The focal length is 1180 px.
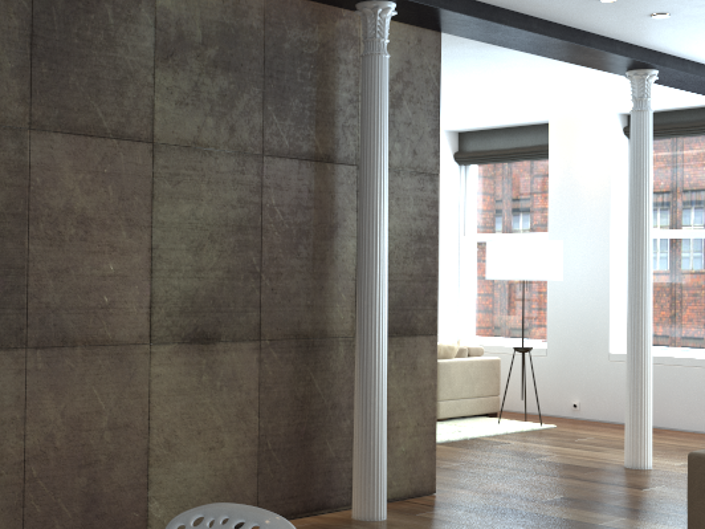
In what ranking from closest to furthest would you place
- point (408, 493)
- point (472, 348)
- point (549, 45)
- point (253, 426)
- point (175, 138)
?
point (175, 138) → point (253, 426) → point (408, 493) → point (549, 45) → point (472, 348)

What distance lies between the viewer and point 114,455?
5.62 meters

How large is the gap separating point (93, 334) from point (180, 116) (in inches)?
48.0

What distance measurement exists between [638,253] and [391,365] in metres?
2.55

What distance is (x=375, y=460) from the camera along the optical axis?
21.6 ft

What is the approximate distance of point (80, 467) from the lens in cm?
548

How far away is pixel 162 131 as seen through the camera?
230 inches

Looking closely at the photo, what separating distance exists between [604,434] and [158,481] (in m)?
5.89

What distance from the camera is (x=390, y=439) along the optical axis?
7.15 m

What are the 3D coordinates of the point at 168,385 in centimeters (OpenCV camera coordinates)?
(-93, 61, 588)

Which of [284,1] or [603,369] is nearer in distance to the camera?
[284,1]

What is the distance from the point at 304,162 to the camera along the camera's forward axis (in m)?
6.59

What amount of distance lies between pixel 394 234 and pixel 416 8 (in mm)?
1338

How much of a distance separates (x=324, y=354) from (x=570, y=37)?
2749 mm

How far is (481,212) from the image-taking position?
43.1ft

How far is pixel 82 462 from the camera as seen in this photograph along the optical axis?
18.0 feet

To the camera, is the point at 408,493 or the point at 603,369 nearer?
the point at 408,493

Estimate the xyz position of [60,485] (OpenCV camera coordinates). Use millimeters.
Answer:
(-1363, 1036, 5391)

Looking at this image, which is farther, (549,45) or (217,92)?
(549,45)

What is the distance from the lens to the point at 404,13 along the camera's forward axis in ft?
22.7

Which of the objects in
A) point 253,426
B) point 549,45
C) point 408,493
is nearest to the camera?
point 253,426

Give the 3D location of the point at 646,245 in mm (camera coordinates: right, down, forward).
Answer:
(2111, -135, 8796)

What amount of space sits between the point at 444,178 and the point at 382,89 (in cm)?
650
